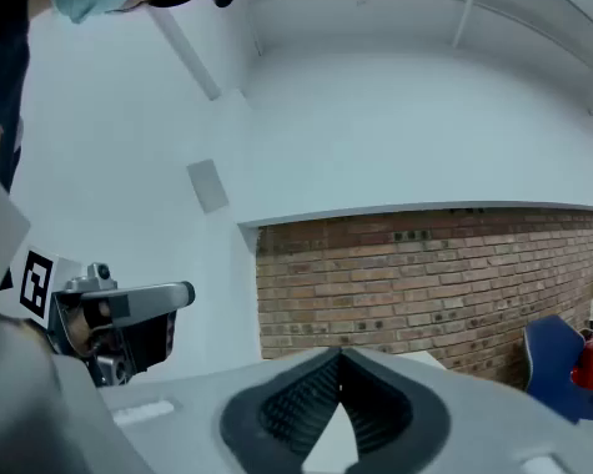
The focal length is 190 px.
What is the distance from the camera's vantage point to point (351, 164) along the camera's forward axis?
0.84 meters

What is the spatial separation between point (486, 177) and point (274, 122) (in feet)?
3.89

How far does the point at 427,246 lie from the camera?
778 mm

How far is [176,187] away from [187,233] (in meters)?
0.19

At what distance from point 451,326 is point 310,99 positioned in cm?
147.5

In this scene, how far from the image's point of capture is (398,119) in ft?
2.77

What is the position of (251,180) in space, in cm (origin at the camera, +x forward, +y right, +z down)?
(95.7, -23.0, -28.6)

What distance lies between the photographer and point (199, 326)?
0.67m

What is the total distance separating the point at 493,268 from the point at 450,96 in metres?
1.10

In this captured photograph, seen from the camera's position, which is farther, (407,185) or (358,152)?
(358,152)

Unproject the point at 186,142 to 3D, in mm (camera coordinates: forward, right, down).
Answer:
(777, -495, -416)

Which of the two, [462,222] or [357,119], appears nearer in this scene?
[462,222]

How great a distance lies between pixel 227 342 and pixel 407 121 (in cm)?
140.1

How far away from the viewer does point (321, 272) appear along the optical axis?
2.939 ft

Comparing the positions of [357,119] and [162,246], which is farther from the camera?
[357,119]

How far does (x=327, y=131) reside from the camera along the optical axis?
36.40 inches

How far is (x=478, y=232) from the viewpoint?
707mm

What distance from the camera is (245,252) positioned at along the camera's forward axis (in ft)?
3.15

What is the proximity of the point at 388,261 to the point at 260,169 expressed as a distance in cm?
78.9

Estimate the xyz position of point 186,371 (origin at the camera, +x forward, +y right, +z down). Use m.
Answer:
(0.560, -0.420, 0.463)

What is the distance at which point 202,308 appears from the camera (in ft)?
2.31
